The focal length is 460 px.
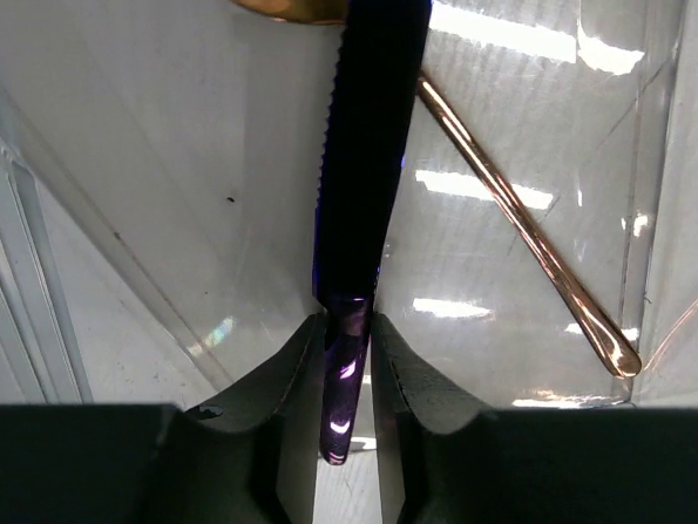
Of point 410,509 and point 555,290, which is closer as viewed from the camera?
point 410,509

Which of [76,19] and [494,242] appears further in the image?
[494,242]

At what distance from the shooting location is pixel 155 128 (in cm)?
11.0

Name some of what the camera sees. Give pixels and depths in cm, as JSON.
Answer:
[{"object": "thin copper-coloured utensil handle", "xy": [514, 216], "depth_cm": 12.5}, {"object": "dark purple serrated knife", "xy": [367, 156], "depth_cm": 10.8}]

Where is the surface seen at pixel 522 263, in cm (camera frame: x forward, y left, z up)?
(13.6, -5.1, 0.0)

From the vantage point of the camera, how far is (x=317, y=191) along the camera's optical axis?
121mm

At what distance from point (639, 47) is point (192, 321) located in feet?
0.472

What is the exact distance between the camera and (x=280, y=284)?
0.468ft

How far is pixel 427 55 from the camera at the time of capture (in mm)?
99

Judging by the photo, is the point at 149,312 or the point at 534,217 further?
the point at 149,312

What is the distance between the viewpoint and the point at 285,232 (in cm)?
13.0

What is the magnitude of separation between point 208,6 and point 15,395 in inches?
7.02

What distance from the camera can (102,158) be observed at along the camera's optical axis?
0.115 m

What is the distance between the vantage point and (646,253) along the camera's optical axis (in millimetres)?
133

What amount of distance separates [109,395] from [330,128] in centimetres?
15.0

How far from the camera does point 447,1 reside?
0.091 metres

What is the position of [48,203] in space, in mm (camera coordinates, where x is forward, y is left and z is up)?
(124, 81, 16)
